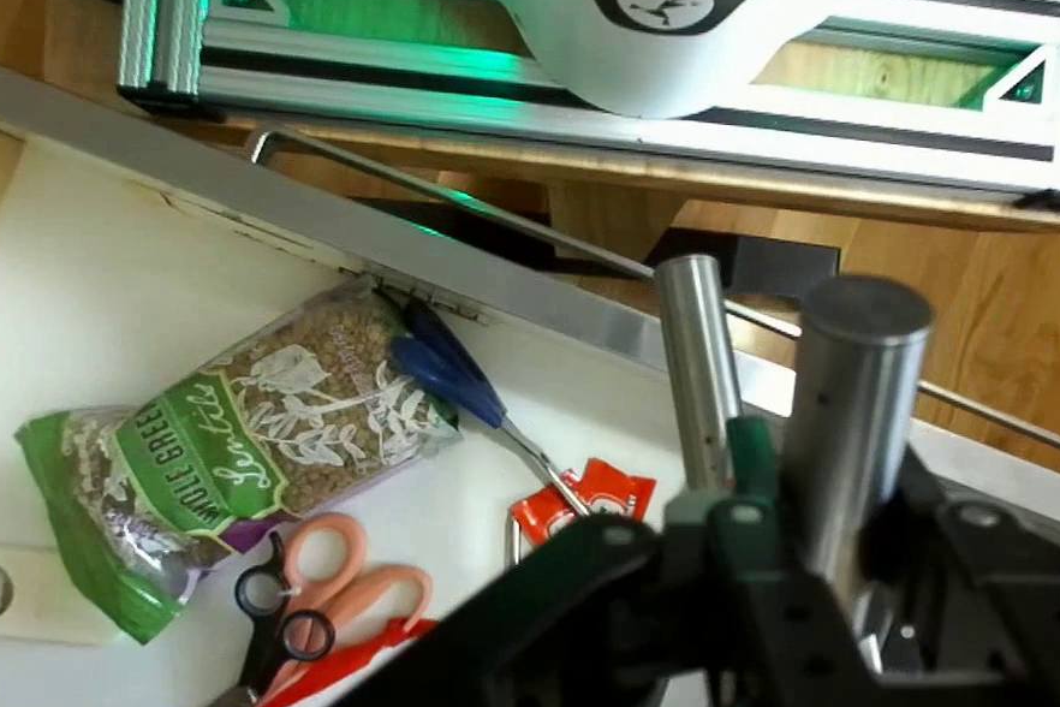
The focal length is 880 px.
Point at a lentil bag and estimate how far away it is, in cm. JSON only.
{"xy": [173, 475], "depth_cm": 43.7}
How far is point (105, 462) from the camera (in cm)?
43.4
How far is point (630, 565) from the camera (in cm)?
11.4
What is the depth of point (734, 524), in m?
0.125
